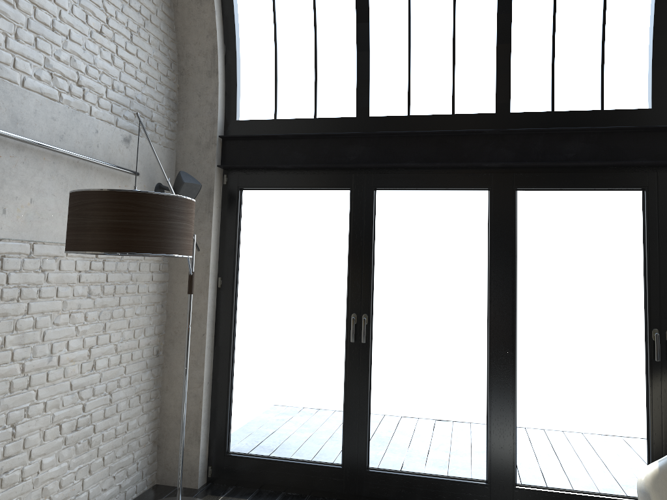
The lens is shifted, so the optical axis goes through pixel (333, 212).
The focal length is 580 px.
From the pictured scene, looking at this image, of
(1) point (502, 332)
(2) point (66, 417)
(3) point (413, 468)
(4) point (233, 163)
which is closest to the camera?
(2) point (66, 417)

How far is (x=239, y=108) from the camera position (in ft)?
15.2

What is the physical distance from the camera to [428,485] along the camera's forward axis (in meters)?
3.97

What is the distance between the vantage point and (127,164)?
153 inches

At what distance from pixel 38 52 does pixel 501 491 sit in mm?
3919

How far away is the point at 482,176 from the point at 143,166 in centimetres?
240

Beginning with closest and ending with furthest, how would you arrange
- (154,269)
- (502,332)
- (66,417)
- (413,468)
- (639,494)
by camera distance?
(639,494), (66,417), (502,332), (154,269), (413,468)

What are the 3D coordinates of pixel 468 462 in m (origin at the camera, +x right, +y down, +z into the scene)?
(1.17, 2.17, 5.01)

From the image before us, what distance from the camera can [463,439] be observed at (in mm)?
5724

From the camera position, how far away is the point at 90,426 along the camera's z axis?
11.6 feet

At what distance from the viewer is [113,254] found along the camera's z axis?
9.48 feet

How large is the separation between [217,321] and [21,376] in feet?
5.37

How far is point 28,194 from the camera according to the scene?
301 cm

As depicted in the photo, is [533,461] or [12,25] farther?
[533,461]

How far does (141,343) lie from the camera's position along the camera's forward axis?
13.3 feet

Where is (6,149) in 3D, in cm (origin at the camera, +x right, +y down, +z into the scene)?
(-163, -31, 287)

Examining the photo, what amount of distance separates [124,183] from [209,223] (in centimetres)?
76

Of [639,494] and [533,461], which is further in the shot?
[533,461]

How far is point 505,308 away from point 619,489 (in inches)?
74.3

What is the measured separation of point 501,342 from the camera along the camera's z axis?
396 centimetres

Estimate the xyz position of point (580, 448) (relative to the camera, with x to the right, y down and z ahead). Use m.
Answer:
(2.36, 2.26, 5.52)

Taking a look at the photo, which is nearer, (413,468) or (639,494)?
(639,494)

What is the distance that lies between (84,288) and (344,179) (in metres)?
1.94
